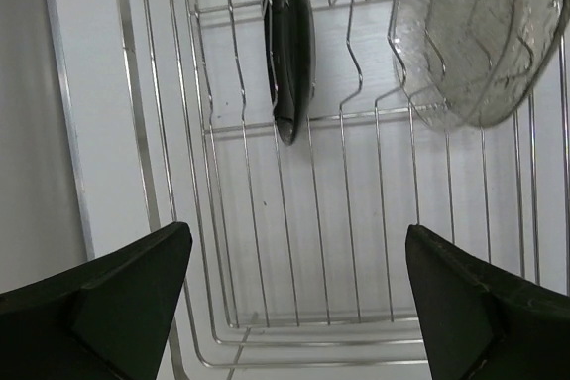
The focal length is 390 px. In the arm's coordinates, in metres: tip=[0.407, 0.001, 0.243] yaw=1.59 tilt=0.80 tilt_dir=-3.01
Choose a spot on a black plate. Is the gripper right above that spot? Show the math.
Black plate: pixel (289, 31)
Where the gripper would land: (334, 186)
Gap right in the image ≈ -0.019 m
Gap up in the image ≈ 0.105 m
Image right, in the arm's axes = (cos(yaw), sin(yaw)) = (cos(1.59), sin(1.59)) = (-0.019, 1.000)
Image up, in the arm's axes = (-sin(yaw), cos(yaw)) = (-1.000, -0.019)
Move = gap right × image right + gap up × image up = -0.019 × (-0.019, 1.000) + 0.105 × (-1.000, -0.019) = (-0.105, -0.021) m
Target = tip + move = (0.407, 0.001) + (-0.105, -0.021) = (0.302, -0.020) m
Length of the move = √((-0.105)² + (-0.021)²) = 0.107 m
Lined up (within 0.02 m)? 0.107 ≥ 0.02, so no
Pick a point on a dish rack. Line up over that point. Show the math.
Dish rack: pixel (295, 312)
Where the gripper would land: (334, 186)
Gap right in the image ≈ -0.038 m
Gap up in the image ≈ -0.127 m
Image right, in the arm's axes = (cos(yaw), sin(yaw)) = (cos(1.59), sin(1.59)) = (-0.019, 1.000)
Image up, in the arm's axes = (-sin(yaw), cos(yaw)) = (-1.000, -0.019)
Move = gap right × image right + gap up × image up = -0.038 × (-0.019, 1.000) + (-0.127) × (-1.000, -0.019) = (0.128, -0.036) m
Target = tip + move = (0.407, 0.001) + (0.128, -0.036) = (0.535, -0.035) m
Length of the move = √(0.128² + (-0.036)²) = 0.133 m
Already lined up (within 0.02 m)? 0.133 ≥ 0.02, so no
